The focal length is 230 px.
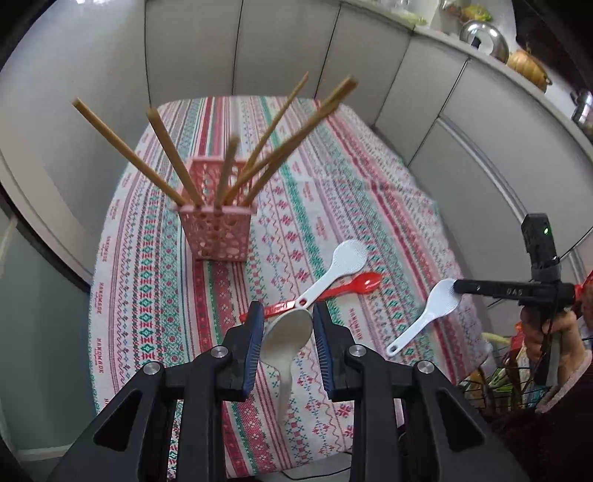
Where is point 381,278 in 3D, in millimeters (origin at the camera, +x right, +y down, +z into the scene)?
(124, 38, 291)

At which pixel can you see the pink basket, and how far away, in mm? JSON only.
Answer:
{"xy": [218, 234], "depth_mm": 223}

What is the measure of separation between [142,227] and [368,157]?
1.562 ft

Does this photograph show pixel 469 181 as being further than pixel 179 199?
Yes

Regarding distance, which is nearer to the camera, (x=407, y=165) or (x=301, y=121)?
(x=301, y=121)

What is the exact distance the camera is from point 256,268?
0.913ft

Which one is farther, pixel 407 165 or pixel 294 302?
pixel 407 165

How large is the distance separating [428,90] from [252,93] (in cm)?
82.4

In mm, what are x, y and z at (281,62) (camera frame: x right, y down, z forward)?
(-36, -836, 758)

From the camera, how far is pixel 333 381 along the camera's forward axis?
66 mm

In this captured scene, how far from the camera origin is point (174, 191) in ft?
0.537

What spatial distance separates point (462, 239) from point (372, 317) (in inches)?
29.11

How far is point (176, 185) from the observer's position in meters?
0.324

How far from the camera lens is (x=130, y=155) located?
0.340 feet

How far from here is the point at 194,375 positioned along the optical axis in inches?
2.41

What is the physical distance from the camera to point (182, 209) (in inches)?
7.14

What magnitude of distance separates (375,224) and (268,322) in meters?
0.233

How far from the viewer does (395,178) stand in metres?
0.443
